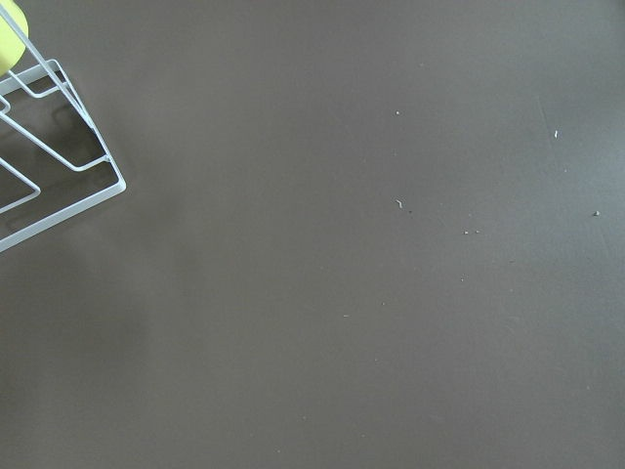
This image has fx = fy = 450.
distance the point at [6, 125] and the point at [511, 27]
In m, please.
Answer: The distance is about 0.466 metres.
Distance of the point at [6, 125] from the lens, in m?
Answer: Depth: 0.373 metres.
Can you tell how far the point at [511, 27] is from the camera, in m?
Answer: That's 0.443 metres.
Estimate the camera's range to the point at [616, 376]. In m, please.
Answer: Around 0.358 metres.
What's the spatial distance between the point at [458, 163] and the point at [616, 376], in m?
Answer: Estimated: 0.212 metres.
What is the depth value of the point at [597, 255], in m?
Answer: Looks like 0.385 metres.
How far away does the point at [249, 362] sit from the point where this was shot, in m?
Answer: Its depth is about 0.339 metres.
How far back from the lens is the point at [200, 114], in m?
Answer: It's about 0.391 metres away.
